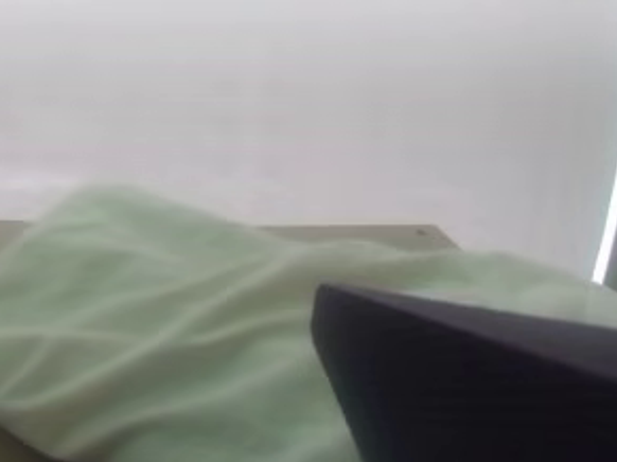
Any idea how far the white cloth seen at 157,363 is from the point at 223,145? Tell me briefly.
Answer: They're about 422mm apart.
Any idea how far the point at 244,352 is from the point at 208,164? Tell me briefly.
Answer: They're about 419mm apart.
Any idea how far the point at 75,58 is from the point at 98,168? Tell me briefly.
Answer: They're about 104mm apart.
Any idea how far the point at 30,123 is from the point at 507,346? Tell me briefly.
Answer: They're about 617mm apart.
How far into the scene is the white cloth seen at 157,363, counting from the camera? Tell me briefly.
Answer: Maybe 268mm.
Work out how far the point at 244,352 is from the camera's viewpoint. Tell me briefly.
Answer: Looks like 273mm.
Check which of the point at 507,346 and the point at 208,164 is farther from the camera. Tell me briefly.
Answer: Looks like the point at 208,164.
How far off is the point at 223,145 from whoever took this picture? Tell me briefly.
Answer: About 669mm from the camera.
